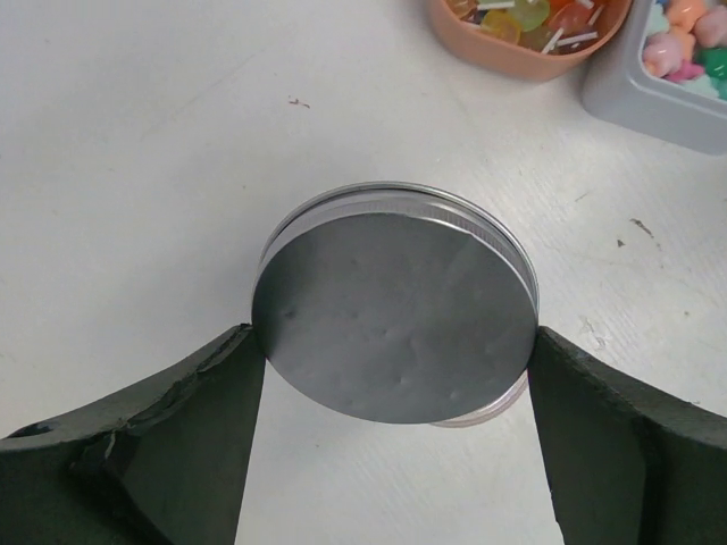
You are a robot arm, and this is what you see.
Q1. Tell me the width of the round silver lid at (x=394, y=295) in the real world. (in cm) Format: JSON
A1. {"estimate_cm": 7.5}

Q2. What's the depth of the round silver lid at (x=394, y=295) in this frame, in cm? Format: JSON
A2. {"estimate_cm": 12.9}

